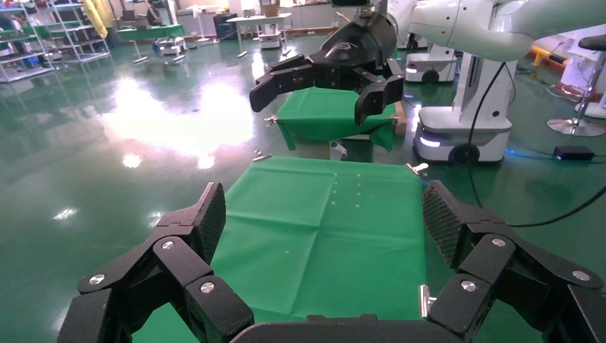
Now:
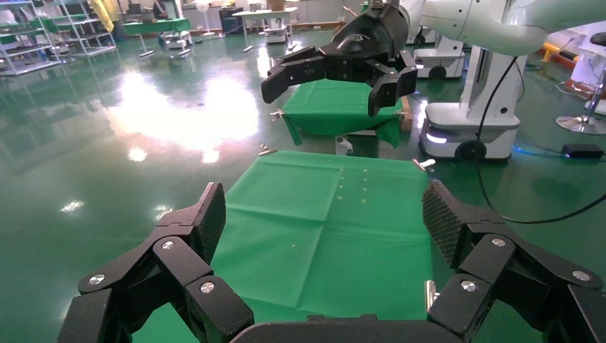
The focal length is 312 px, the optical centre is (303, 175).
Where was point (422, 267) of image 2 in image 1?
[417, 271]
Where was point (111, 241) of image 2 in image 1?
[105, 248]
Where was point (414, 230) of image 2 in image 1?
[408, 234]
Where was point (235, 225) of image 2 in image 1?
[230, 231]
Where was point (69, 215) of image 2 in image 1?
[62, 223]
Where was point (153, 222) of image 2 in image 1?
[148, 229]
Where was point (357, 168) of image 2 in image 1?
[351, 173]
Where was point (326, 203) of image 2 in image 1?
[320, 208]
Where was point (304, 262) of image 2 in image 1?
[298, 268]
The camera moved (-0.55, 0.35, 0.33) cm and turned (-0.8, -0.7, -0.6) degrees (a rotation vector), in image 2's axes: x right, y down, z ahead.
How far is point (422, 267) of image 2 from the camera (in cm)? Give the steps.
Match in image 1: (417, 271)
Lens distortion: small
Corrected for the turn = (417, 271) rotated by (0.8, 0.7, 0.6) degrees = (420, 268)
Parallax in x = 420 - 422 = -2 px, too small to triangulate
Depth ≈ 70.1 cm
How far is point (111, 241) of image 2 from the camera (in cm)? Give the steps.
Match in image 1: (105, 248)
Lens distortion: small
Corrected for the turn = (105, 248) rotated by (0.8, 0.7, 0.6) degrees = (110, 241)
Parallax in x = 110 - 111 = -1 px, too small to triangulate
Depth ≈ 165.3 cm
